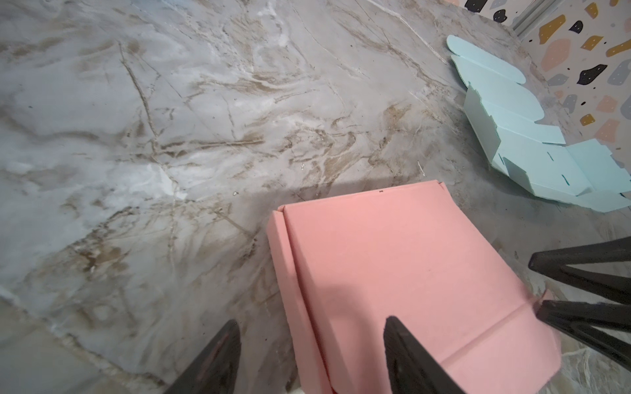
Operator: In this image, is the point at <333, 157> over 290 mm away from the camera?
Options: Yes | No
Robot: No
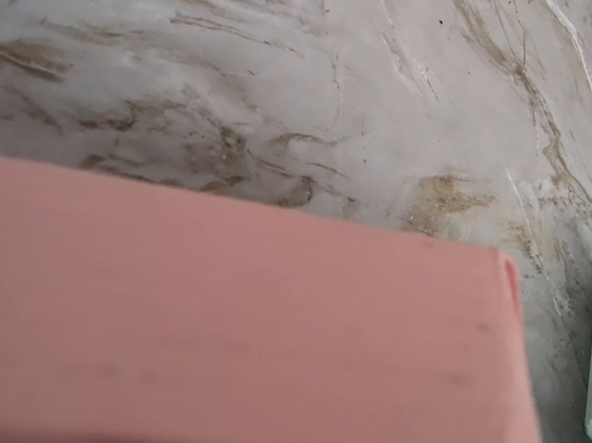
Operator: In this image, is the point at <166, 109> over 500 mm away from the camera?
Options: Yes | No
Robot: No
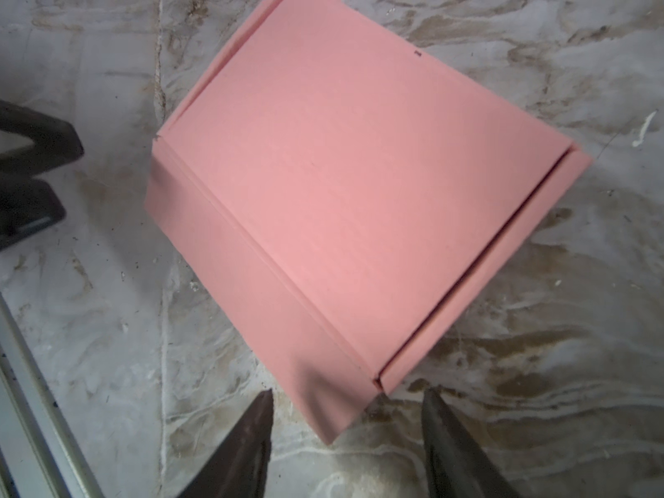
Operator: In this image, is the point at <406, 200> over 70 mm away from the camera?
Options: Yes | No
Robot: Yes
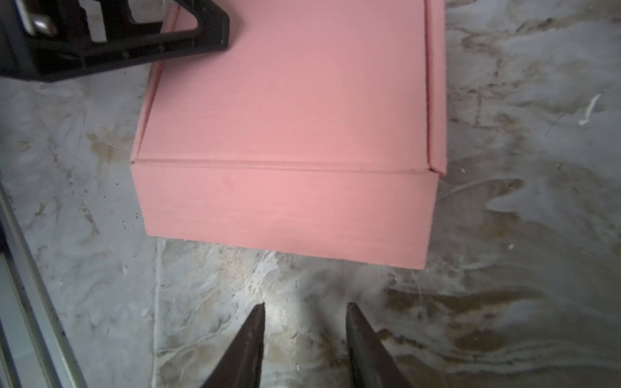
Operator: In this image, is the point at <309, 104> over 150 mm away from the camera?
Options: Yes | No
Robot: No
